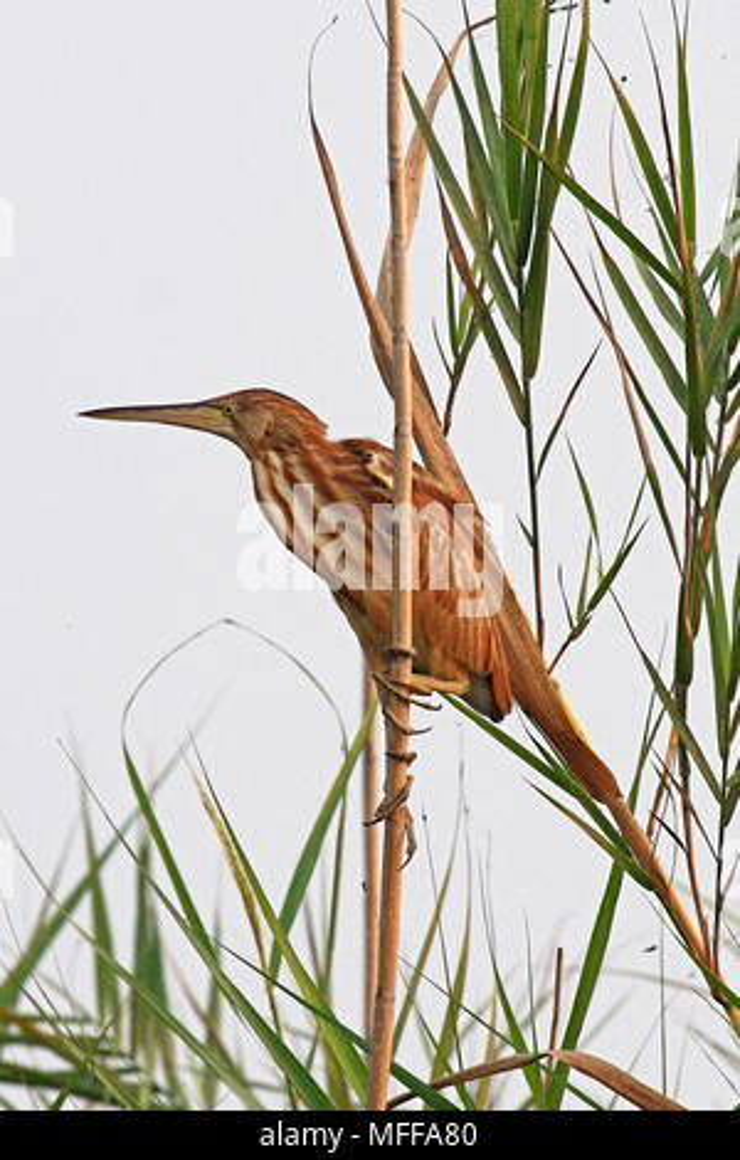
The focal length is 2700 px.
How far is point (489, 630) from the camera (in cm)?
130.6
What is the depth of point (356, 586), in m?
1.27
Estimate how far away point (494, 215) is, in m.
1.24
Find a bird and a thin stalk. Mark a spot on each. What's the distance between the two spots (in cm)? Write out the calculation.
Bird: pixel (358, 541), depth ~ 127.8 cm
Thin stalk: pixel (368, 842), depth ~ 121.4 cm
Difference in the image plane ~ 13.6 cm
Depth difference = 127.8 - 121.4 = 6.4 cm
Straight-line distance = sqrt(difference in the image plane**2 + depth difference**2) = sqrt(13.6**2 + 6.4**2) = 15.0 cm
